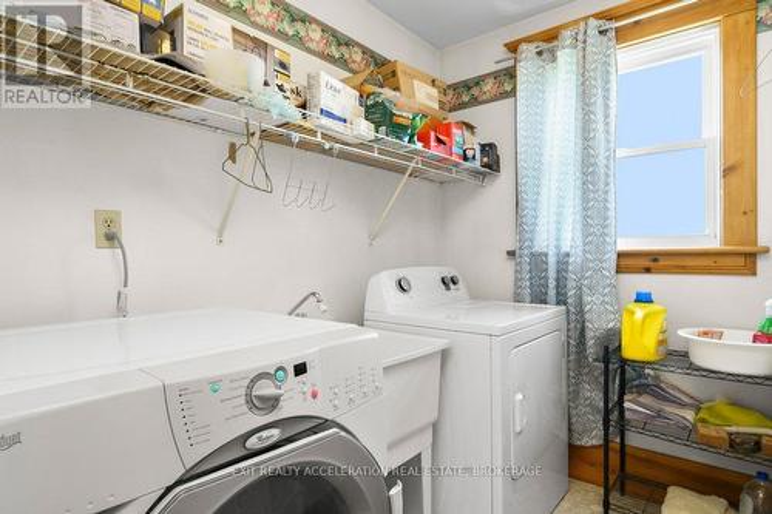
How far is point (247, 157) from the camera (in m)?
1.758
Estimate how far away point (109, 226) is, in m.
1.347
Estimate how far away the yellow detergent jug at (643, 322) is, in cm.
182.3
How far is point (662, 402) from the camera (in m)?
1.946
